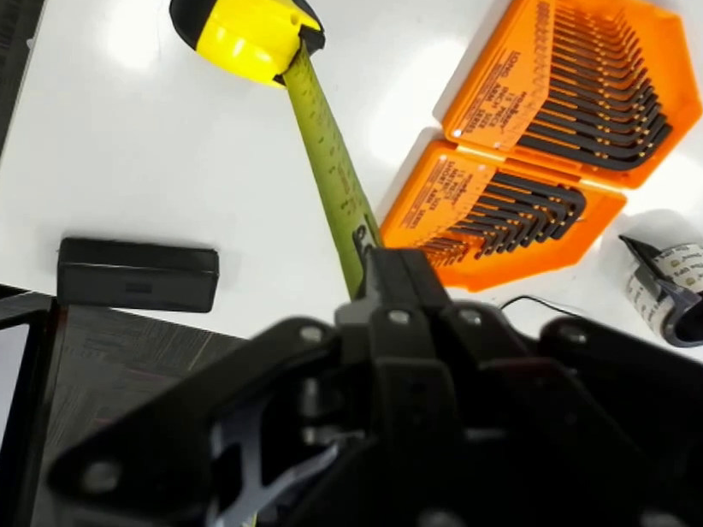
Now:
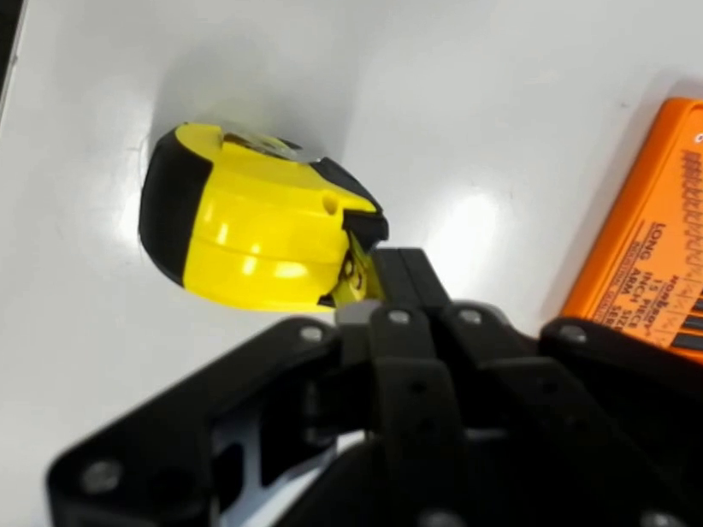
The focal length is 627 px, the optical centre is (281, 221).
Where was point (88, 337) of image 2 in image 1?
[120, 92]
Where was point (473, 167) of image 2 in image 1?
out of view
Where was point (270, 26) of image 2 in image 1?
out of view
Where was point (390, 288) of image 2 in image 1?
on the gripper
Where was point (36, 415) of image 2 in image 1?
[81, 144]
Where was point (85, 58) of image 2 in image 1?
out of view
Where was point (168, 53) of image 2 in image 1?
out of view
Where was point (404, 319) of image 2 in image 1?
on the gripper
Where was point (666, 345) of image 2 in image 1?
[514, 142]
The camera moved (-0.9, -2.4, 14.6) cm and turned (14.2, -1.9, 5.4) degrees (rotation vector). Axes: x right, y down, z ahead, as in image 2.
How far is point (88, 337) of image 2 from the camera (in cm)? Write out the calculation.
In image 1: (120, 92)
Lens distortion: small
Corrected for the turn = (120, 92) rotated by (-14.2, 1.9, -5.4) degrees = (141, 264)
Disparity in y = 264 − 337 = -73 px
Pixels from centre = 264 − 221 = 43 px
Depth = (focal length × move down − pixels from centre × move ahead) / disparity = (627 × (-2.4) − 43 × 14.6) / (-73) = (-1504.8 − 627.8) / (-73) = -2132.6 / (-73) = 29.2 cm
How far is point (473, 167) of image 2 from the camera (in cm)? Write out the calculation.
In image 1: out of view, so can't triangulate
Depth by eye ≈ 28.5 cm
